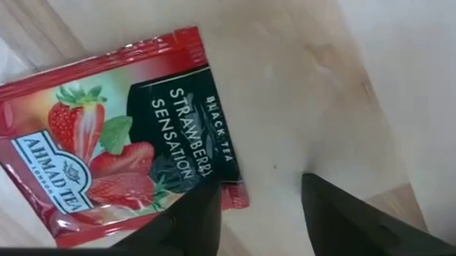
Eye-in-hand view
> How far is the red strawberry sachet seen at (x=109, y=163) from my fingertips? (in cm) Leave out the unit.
5.3
